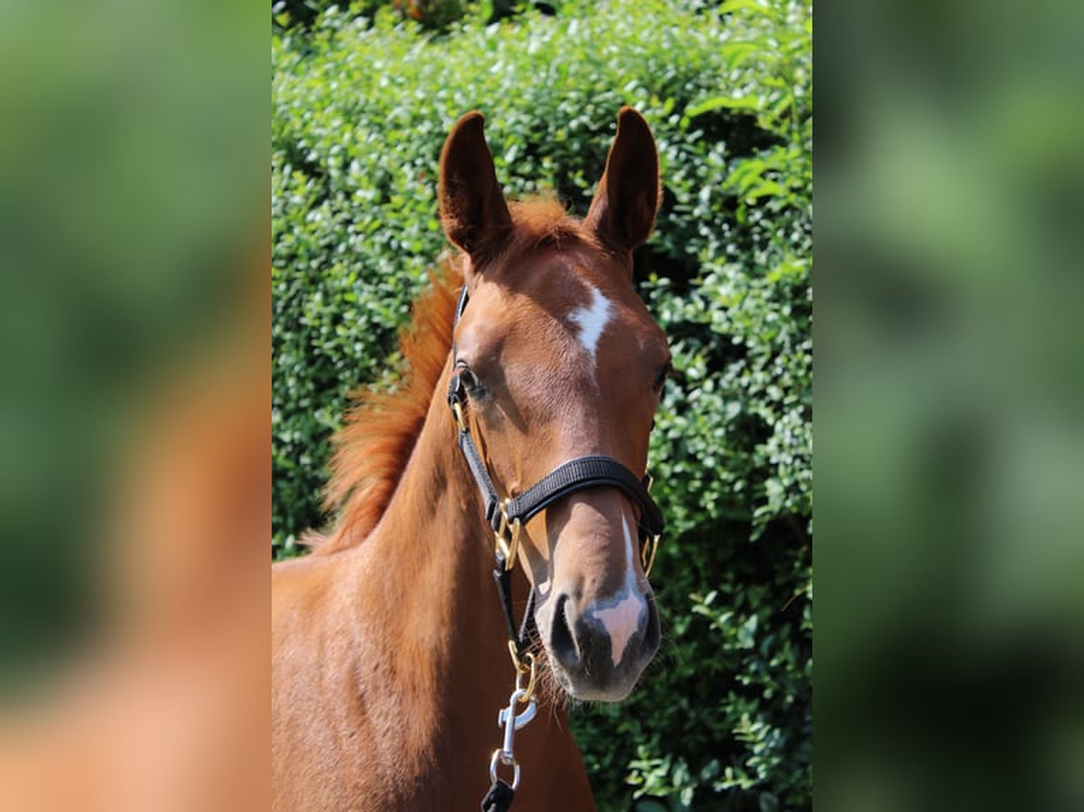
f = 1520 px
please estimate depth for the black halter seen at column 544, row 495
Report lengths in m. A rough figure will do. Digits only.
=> 1.3
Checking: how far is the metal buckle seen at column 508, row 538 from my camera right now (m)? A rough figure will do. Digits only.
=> 1.4
